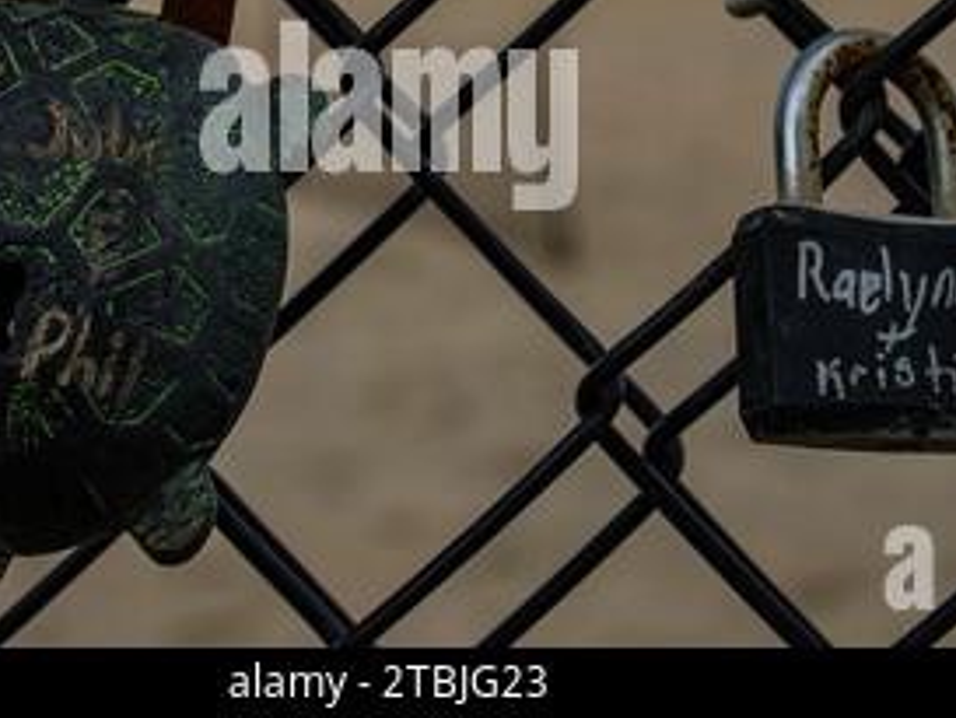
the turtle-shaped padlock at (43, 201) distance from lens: 43.3 centimeters
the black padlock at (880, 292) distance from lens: 46.4 centimeters
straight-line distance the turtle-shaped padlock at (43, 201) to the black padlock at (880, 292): 11.2 centimeters
